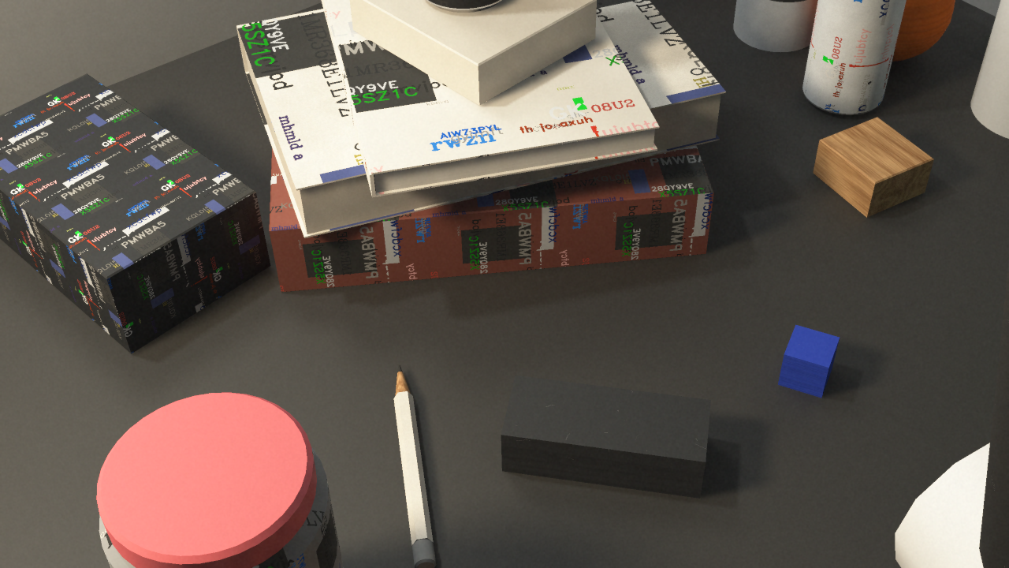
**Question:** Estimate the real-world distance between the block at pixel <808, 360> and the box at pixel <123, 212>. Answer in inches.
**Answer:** roughly 14.6 in

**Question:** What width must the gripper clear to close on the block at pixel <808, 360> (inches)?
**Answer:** roughly 1.0 in

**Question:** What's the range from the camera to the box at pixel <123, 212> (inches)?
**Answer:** roughly 26.4 in

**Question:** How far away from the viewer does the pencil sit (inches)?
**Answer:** roughly 23.5 in

